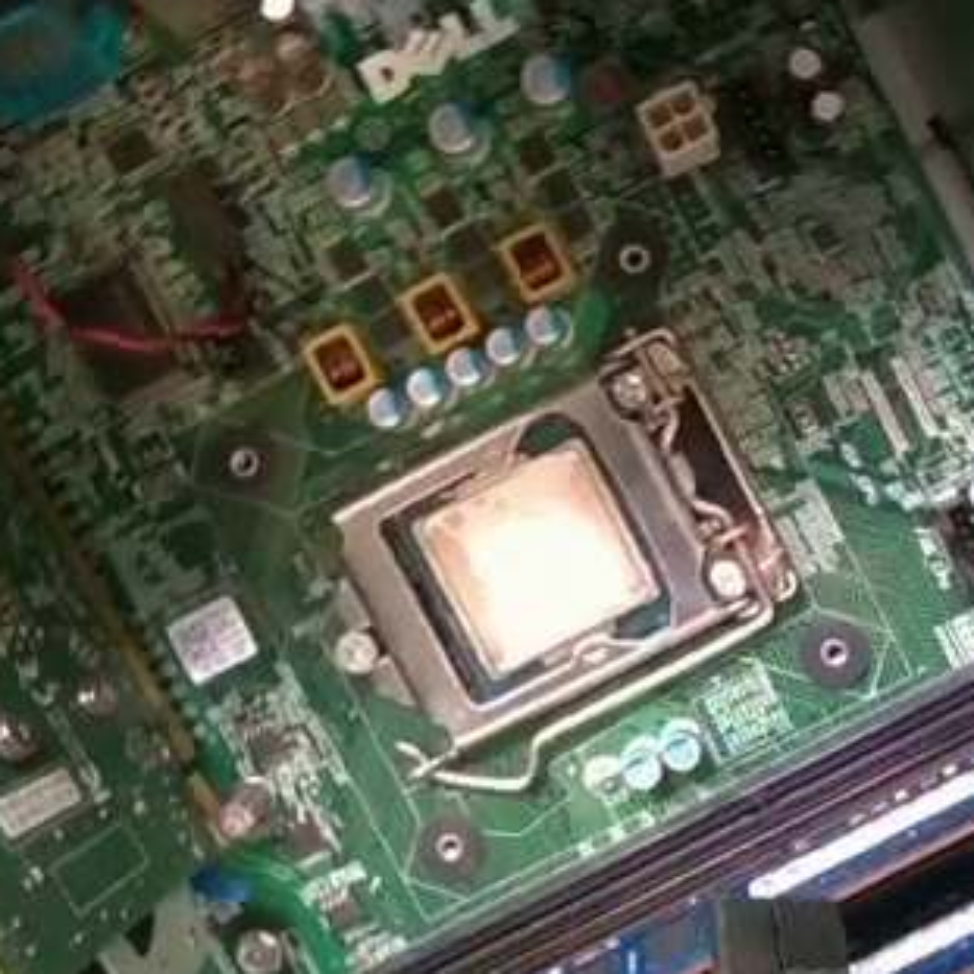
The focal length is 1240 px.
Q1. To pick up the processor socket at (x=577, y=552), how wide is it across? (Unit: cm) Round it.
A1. 7

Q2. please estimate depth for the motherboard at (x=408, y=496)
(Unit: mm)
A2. 208

